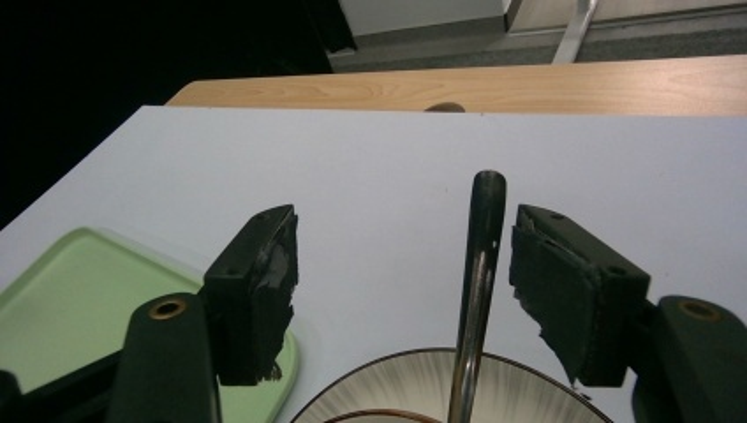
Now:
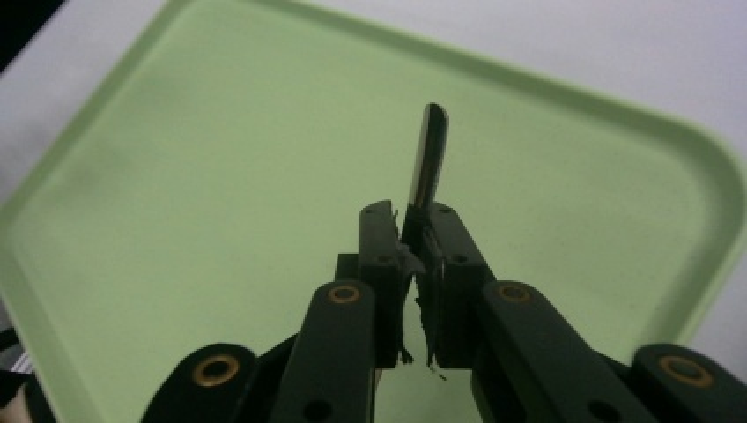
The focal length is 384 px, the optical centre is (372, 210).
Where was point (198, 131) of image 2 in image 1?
[42, 344]
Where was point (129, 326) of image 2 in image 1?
out of view
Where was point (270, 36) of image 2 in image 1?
[111, 269]
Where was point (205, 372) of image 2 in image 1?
on the gripper
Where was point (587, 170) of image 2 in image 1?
hidden
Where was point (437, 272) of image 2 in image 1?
on the gripper
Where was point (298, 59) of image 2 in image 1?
[122, 285]
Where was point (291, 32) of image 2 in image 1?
[123, 266]
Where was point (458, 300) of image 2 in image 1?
on the gripper
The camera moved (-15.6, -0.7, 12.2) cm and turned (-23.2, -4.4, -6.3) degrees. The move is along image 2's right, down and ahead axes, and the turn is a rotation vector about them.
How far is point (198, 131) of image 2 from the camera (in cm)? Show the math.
Same point in image 1: (42, 344)
Lens distortion: small
Corrected for the turn = (42, 344) rotated by (23.2, 4.4, 6.3) degrees = (97, 149)
Disparity in x = 97 - 198 = -101 px
Pixels from centre = 97 - 372 = -275 px
Depth = (focal length * move right - pixels from centre * move ahead) / disparity = (384 * (-15.6) - (-275) * 12.2) / (-101) = (-5990.4 - (-3355)) / (-101) = -2635.4 / (-101) = 26.1 cm
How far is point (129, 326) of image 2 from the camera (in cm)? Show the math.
Same point in image 1: out of view, so can't triangulate
Depth ~ 21.8 cm
